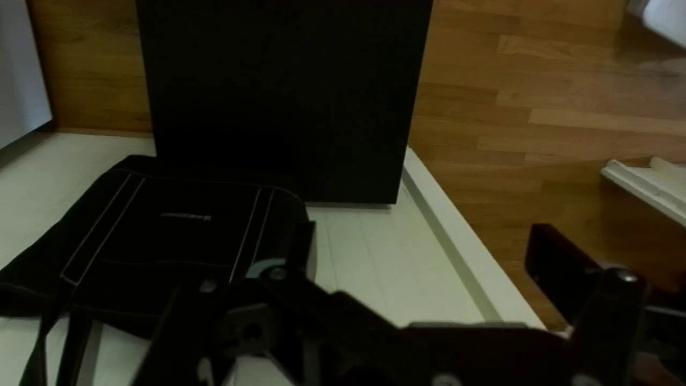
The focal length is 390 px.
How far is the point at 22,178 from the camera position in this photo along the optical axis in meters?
0.91

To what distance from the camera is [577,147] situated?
5.216ft

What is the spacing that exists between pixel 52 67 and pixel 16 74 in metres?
0.15

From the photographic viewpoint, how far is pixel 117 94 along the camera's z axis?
1174 mm

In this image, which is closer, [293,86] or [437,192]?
[293,86]

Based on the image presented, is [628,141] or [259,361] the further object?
[628,141]

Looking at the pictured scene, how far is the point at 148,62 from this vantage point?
728 mm

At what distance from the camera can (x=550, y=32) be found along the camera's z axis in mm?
1342

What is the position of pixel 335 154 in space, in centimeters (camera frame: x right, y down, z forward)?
(-2.3, -8.9, 88.0)

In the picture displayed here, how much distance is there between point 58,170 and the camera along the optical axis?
0.95 meters

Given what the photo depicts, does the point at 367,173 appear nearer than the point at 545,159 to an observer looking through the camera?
Yes

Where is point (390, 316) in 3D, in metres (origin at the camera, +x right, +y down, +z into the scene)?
(0.078, 0.214, 0.688)

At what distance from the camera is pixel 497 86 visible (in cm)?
141.4

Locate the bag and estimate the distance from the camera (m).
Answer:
(182,236), 0.629 m

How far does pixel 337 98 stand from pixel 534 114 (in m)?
1.00

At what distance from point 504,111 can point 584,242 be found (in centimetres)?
85.1

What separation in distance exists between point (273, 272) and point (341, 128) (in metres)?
0.76

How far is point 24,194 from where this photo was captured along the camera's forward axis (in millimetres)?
852
